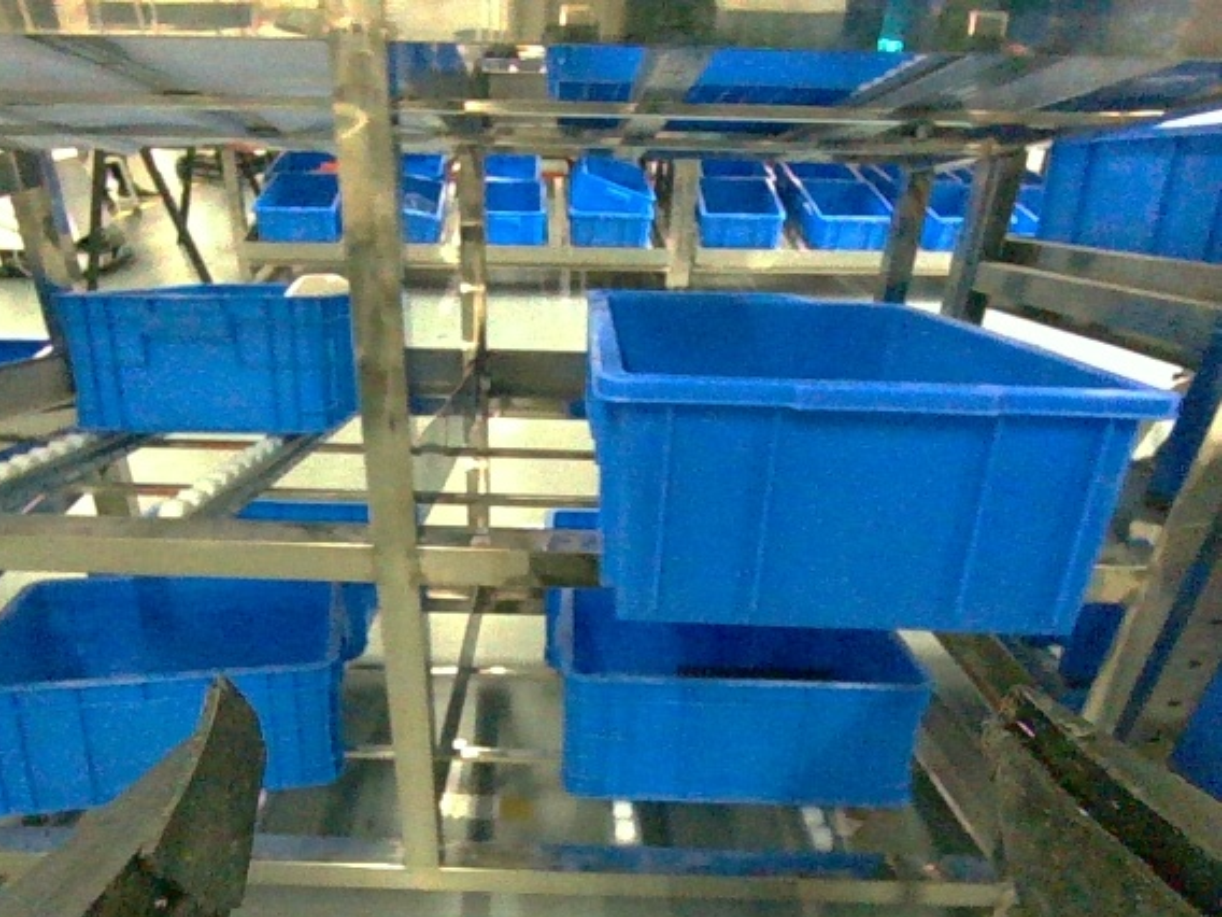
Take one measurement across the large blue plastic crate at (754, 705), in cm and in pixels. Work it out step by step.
Physical span ≈ 41.0 cm
Edges: (565, 691), (918, 718)
Span in pixels = √((918 - 565)² + (718 - 691)²) = 354 px
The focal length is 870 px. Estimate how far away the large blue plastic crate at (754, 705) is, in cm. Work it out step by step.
Depth = focal length × physical span / span in pixels = 870 × 41.0 / 354 = 100.8 cm
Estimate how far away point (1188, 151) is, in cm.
104.8
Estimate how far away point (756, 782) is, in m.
1.041
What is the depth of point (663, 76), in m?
0.692
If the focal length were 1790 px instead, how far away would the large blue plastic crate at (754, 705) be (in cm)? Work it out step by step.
Depth = focal length × physical span / span in pixels = 1790 × 41.0 / 354 = 207.3 cm
